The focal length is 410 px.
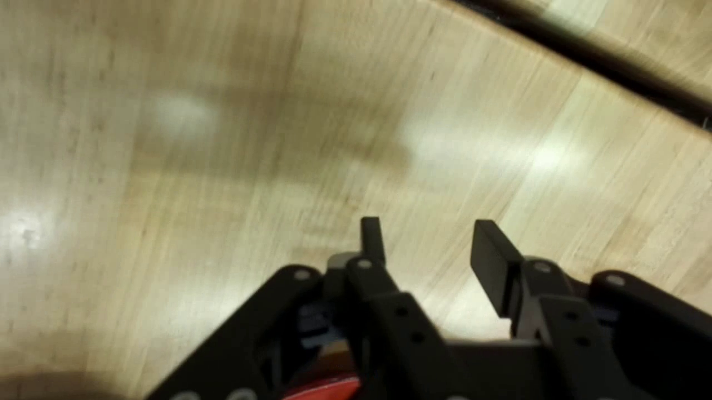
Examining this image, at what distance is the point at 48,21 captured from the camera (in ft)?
0.475

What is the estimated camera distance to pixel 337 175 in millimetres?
195

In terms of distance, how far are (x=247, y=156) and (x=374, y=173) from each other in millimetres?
60

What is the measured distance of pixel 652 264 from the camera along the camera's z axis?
10.60 inches

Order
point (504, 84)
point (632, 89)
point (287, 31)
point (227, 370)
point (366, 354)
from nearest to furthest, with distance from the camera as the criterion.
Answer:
point (227, 370)
point (366, 354)
point (287, 31)
point (504, 84)
point (632, 89)

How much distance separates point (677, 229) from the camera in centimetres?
26.0

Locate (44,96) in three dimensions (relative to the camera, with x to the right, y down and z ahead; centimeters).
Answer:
(-11.8, -3.9, 15.4)

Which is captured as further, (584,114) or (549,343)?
(584,114)

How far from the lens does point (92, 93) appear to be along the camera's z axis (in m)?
0.158

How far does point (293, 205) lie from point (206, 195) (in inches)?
1.57

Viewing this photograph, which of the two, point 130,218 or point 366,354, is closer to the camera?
point 366,354

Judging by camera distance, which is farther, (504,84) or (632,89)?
(632,89)

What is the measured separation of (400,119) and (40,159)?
0.150 meters

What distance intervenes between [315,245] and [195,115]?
0.084 meters

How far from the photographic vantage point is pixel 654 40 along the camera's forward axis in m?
0.199

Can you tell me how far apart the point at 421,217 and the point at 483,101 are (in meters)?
0.065

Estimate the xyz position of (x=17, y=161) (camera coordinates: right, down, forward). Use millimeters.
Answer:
(-134, -15, 162)

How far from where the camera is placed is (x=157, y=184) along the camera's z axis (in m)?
0.178

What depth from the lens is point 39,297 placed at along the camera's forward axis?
0.187 metres

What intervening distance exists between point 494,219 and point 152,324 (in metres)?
0.188

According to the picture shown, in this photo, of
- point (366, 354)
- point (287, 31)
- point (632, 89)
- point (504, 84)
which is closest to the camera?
point (366, 354)

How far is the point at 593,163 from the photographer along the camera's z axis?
0.223m

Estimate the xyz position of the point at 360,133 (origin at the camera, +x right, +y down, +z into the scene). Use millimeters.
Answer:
(2, -31, 188)
